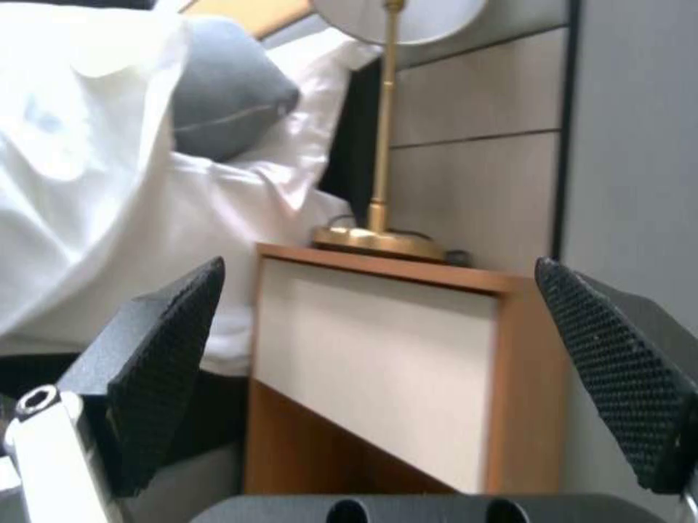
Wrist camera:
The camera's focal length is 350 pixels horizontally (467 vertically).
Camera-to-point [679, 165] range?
432mm
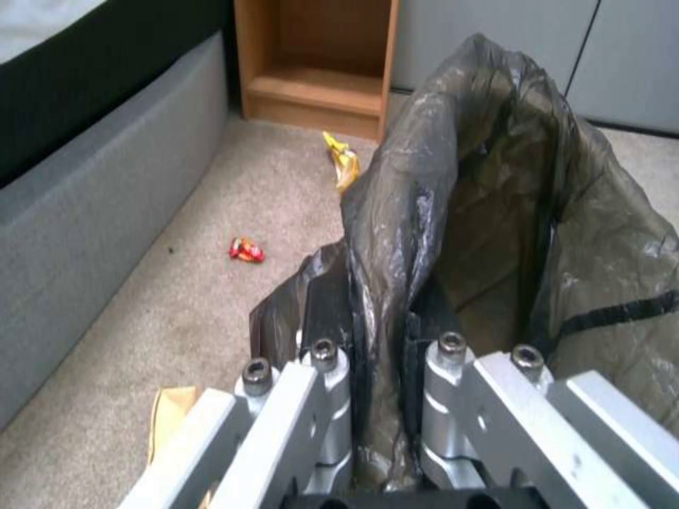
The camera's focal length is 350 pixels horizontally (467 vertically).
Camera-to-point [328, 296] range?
123mm
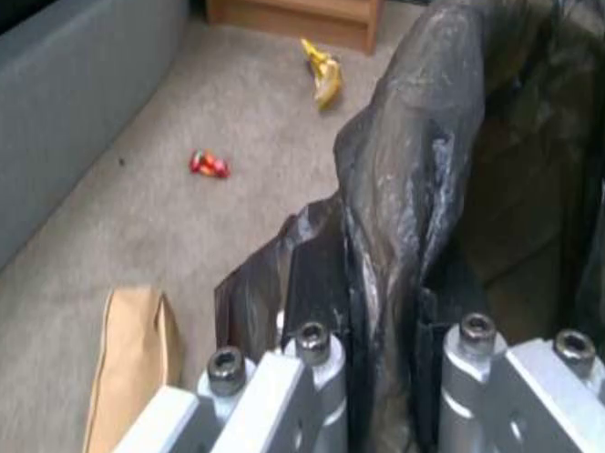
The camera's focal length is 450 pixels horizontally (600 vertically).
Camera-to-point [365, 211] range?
112mm
